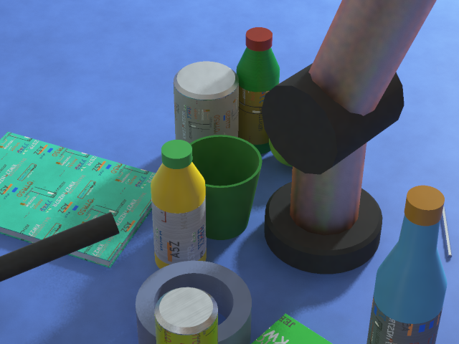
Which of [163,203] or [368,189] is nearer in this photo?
[163,203]

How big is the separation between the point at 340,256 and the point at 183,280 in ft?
0.545

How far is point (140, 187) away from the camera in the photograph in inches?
45.56

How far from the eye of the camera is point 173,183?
996 mm

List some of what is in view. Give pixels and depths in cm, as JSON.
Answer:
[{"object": "can", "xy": [206, 101], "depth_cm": 112.7}]

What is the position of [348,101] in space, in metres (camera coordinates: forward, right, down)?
(0.941, 0.110, -0.065)

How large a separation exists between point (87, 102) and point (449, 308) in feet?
1.747

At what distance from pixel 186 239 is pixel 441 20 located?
24.23 inches

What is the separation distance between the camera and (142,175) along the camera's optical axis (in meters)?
1.173

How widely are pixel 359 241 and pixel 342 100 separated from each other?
182 mm

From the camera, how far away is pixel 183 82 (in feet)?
3.755

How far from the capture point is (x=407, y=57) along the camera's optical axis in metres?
1.383

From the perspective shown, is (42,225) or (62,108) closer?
(42,225)

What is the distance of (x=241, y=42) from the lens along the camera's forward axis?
1410mm

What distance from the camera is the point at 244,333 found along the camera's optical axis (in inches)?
37.86

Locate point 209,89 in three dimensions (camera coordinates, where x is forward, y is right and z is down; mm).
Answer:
(1133, -23, -91)

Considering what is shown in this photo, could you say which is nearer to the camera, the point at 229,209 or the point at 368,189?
the point at 229,209

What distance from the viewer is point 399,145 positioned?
123.6 centimetres
